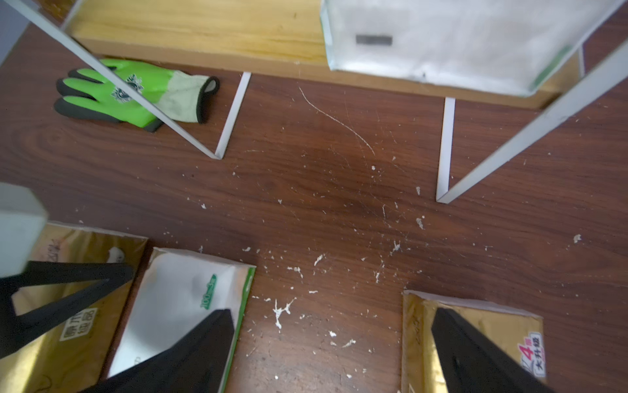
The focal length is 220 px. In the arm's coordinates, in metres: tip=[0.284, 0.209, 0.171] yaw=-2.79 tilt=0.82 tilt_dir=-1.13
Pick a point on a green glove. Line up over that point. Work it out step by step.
Green glove: at (177, 92)
Where the gripper would land: (343, 300)
Error right in the image ≈ -0.229 m
Error up in the image ≈ 0.253 m
Image right, in the arm's axes = (cos(yaw), sin(yaw)) = (cos(-2.79), sin(-2.79)) = (-0.939, -0.344)
Image up, in the arm's axes = (-sin(yaw), cos(yaw)) = (0.344, -0.939)
Move = error right · image right + error up · image up = -0.229 · (-0.939, -0.344) + 0.253 · (0.344, -0.939) = (0.302, -0.159) m
New position = tip + move = (0.284, 0.209) + (0.302, -0.159) = (0.586, 0.050) m
Distance to move = √(0.302² + (-0.159)²) = 0.341 m
Lined up before the move (within 0.02 m)? 0.341 ≥ 0.02, so no
